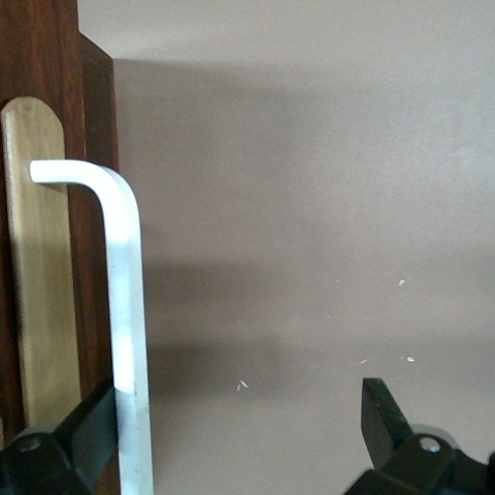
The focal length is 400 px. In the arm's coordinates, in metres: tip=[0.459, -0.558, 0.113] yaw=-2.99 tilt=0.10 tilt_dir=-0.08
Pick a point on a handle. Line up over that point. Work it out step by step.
Handle: pixel (114, 193)
Where the gripper would land: (272, 328)
Offset right in the image ~ -0.036 m
Offset up in the image ~ 0.084 m
Image right, in the arm's axes = (cos(yaw), sin(yaw)) = (cos(-2.99), sin(-2.99)) = (-0.989, -0.151)
Image up, in the arm's axes = (-sin(yaw), cos(yaw)) = (0.151, -0.989)
Move = offset right * image right + offset up * image up = -0.036 * (-0.989, -0.151) + 0.084 * (0.151, -0.989) = (0.048, -0.078) m
New position = tip + move = (0.459, -0.558) + (0.048, -0.078) = (0.507, -0.636) m
Length of the move = sqrt(0.048**2 + (-0.078)**2) = 0.092 m
Already lined up (within 0.02 m)? 0.092 >= 0.02, so no
